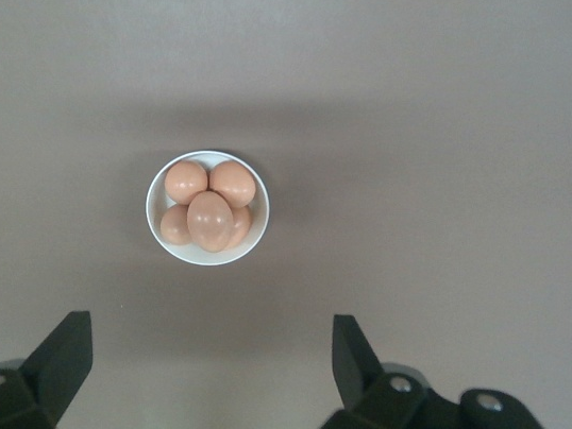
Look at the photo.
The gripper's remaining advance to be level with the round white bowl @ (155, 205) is 0.25 metres.
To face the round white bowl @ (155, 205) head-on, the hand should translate 0.07 metres left and 0.00 metres up.
